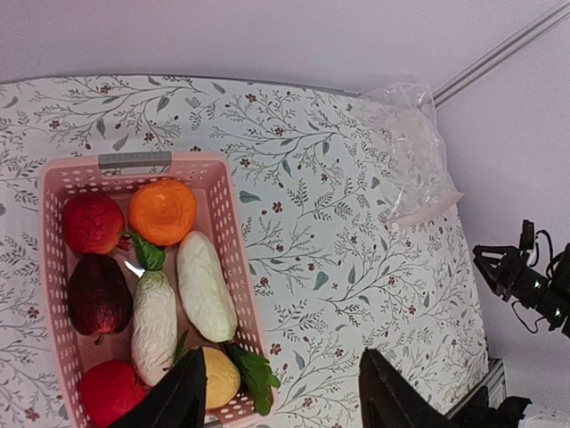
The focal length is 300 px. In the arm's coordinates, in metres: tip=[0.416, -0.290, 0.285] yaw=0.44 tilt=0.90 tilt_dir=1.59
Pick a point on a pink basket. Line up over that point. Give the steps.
Pink basket: at (113, 174)
Where the gripper would land: (177, 326)
Offset right in the picture ≈ -0.094 m
Offset up in the picture ≈ 0.153 m
Picture right, in the arm's axes = (cos(yaw), sin(yaw)) = (cos(0.44), sin(0.44)) = (0.905, 0.426)
Picture up, in the arm's axes = (-sin(yaw), cos(yaw)) = (-0.426, 0.905)
Move = offset right × picture right + offset up × picture up = -0.094 × (0.905, 0.426) + 0.153 × (-0.426, 0.905) = (-0.150, 0.098) m
Target = tip + move = (0.416, -0.290) + (-0.150, 0.098) = (0.266, -0.192) m
Distance to move = √((-0.150)² + 0.098²) = 0.179 m
Lined up before moving (within 0.02 m)? 0.179 ≥ 0.02, so no
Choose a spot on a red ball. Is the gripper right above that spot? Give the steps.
Red ball: at (111, 391)
Where the gripper would land: (177, 326)
Offset right in the picture ≈ -0.073 m
Offset up in the picture ≈ -0.068 m
Picture right, in the arm's axes = (cos(yaw), sin(yaw)) = (cos(0.44), sin(0.44)) = (0.905, 0.426)
Picture up, in the arm's axes = (-sin(yaw), cos(yaw)) = (-0.426, 0.905)
Move = offset right × picture right + offset up × picture up = -0.073 × (0.905, 0.426) + (-0.068) × (-0.426, 0.905) = (-0.037, -0.093) m
Target = tip + move = (0.416, -0.290) + (-0.037, -0.093) = (0.379, -0.383) m
Distance to move = √((-0.037)² + (-0.093)²) = 0.100 m
Lined up (within 0.02 m)? 0.100 ≥ 0.02, so no
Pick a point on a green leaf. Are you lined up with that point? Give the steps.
Green leaf: at (151, 258)
Where the gripper would land: (177, 326)
Offset right in the picture ≈ -0.038 m
Offset up in the picture ≈ 0.073 m
Picture right, in the arm's axes = (cos(yaw), sin(yaw)) = (cos(0.44), sin(0.44)) = (0.905, 0.426)
Picture up, in the arm's axes = (-sin(yaw), cos(yaw)) = (-0.426, 0.905)
Move = offset right × picture right + offset up × picture up = -0.038 × (0.905, 0.426) + 0.073 × (-0.426, 0.905) = (-0.065, 0.050) m
Target = tip + move = (0.416, -0.290) + (-0.065, 0.050) = (0.351, -0.240) m
Distance to move = √((-0.065)² + 0.050²) = 0.082 m
Lined up (within 0.02 m)? 0.082 ≥ 0.02, so no
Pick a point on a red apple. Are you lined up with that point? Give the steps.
Red apple: at (93, 218)
Where the gripper would land: (177, 326)
Offset right in the picture ≈ -0.104 m
Offset up in the picture ≈ 0.099 m
Picture right, in the arm's axes = (cos(yaw), sin(yaw)) = (cos(0.44), sin(0.44)) = (0.905, 0.426)
Picture up, in the arm's axes = (-sin(yaw), cos(yaw)) = (-0.426, 0.905)
Move = offset right × picture right + offset up × picture up = -0.104 × (0.905, 0.426) + 0.099 × (-0.426, 0.905) = (-0.136, 0.045) m
Target = tip + move = (0.416, -0.290) + (-0.136, 0.045) = (0.280, -0.245) m
Distance to move = √((-0.136)² + 0.045²) = 0.143 m
Lined up (within 0.02 m)? 0.143 ≥ 0.02, so no
